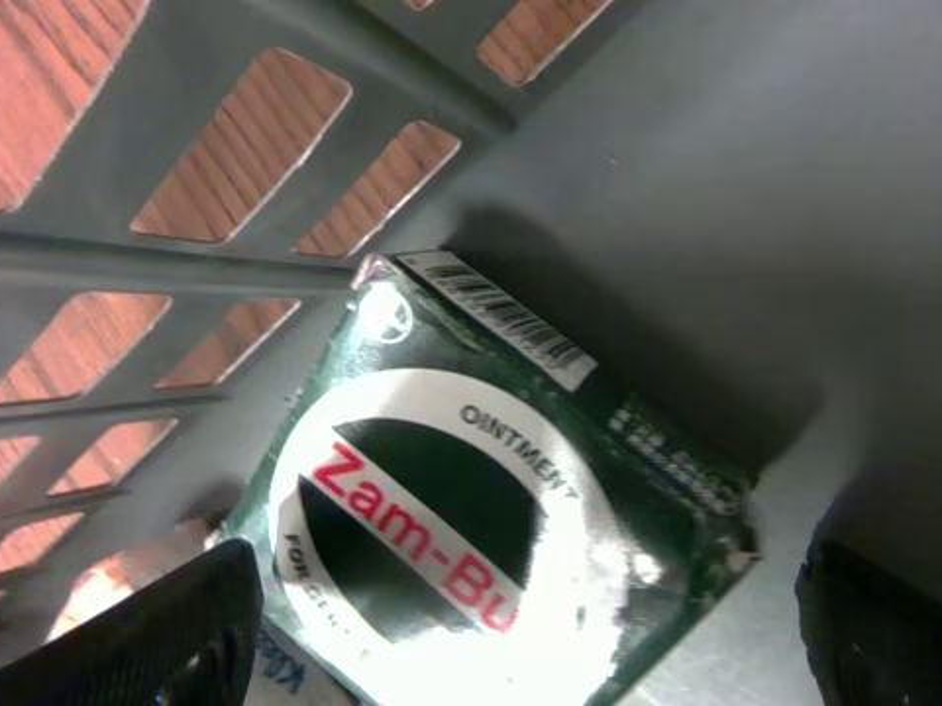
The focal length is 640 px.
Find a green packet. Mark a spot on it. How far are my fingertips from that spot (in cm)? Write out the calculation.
Where the fingertips would meet: pixel (519, 579), depth ≈ 9.5 cm
Green packet: pixel (495, 528), depth ≈ 8.7 cm
Ahead = object depth - fingertip depth = 8.7 - 9.5 = -0.8 cm
Right of the fingertips ≈ -0.3 cm
Down from the fingertips ≈ -1.0 cm
Distance = sqrt(ahead^2 + right^2 + down^2) = sqrt((-0.8)^2 + (-0.3)^2 + (-1.0)^2) = 1.3 cm
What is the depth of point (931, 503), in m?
0.09
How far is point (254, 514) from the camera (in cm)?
10.1
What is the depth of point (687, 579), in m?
0.08
